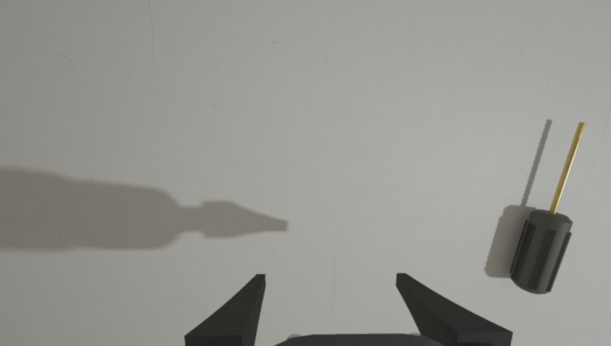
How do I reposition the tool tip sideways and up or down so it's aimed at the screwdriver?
Jog 6.0in right and 0.1in up.
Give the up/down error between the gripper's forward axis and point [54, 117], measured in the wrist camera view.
It's 3.3in up.
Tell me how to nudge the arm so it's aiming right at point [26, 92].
Shift it 7.5in left and 3.9in up.
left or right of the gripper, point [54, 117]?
The answer is left.
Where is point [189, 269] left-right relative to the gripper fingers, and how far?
Roughly 4.0in left.
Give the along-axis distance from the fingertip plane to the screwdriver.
Still 1.5in.
